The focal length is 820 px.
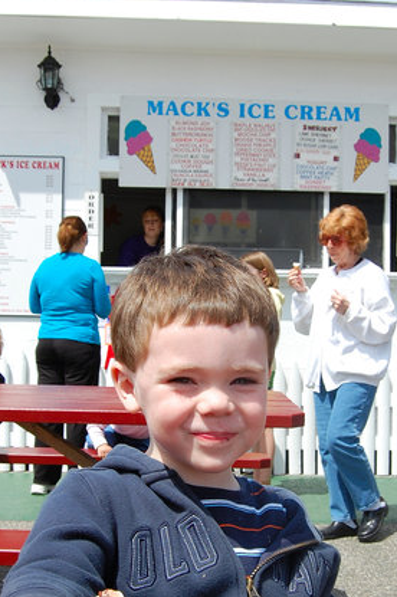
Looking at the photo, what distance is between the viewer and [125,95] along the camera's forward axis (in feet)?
26.4

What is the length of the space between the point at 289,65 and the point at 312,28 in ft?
2.13

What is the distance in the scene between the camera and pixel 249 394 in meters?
1.37

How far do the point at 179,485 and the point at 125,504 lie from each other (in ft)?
0.35

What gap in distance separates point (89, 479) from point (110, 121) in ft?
23.6

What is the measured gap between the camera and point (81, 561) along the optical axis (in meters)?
1.16

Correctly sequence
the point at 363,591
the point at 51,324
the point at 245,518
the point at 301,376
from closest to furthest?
1. the point at 245,518
2. the point at 363,591
3. the point at 51,324
4. the point at 301,376

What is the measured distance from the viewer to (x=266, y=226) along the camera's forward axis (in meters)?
8.14

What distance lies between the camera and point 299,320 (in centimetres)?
551

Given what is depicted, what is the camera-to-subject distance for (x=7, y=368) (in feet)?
24.4

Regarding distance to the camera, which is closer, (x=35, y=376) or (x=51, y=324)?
(x=51, y=324)

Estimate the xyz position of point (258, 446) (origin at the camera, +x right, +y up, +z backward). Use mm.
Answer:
(448, -1111, -6063)

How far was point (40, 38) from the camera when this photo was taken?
26.2 feet

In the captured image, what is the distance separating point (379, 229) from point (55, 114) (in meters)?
3.35

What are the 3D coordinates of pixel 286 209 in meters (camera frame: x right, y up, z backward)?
(0.87, 0.87, -8.17)

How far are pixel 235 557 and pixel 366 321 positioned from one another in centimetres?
375

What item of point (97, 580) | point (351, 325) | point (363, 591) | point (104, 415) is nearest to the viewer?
point (97, 580)

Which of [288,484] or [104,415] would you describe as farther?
[288,484]

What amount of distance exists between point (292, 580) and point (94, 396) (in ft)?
9.70

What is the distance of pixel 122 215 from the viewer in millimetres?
9727

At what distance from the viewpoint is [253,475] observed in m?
5.86

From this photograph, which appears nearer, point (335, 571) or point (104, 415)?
point (335, 571)

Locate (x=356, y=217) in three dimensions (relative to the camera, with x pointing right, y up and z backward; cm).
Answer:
(97, 49, -506)
